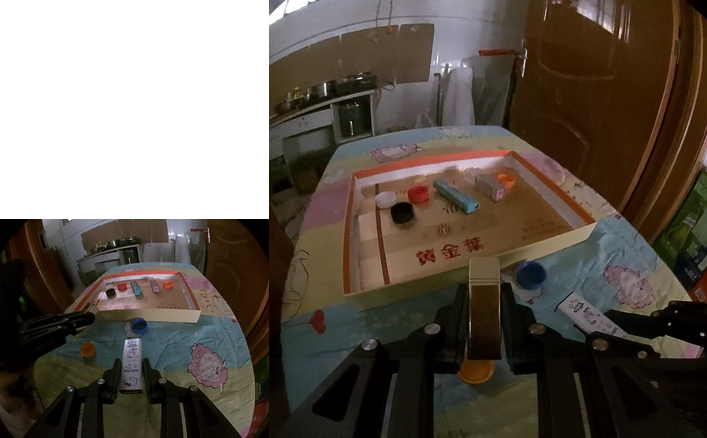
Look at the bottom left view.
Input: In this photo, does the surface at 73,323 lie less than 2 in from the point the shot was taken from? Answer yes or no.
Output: No.
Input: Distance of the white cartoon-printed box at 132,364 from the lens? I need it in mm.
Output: ~117 mm.
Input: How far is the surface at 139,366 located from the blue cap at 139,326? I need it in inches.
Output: ~3.9 in.
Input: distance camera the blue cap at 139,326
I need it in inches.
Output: ~7.7 in.
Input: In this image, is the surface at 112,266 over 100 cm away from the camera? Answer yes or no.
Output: Yes.
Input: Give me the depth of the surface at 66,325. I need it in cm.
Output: ~9.7 cm.
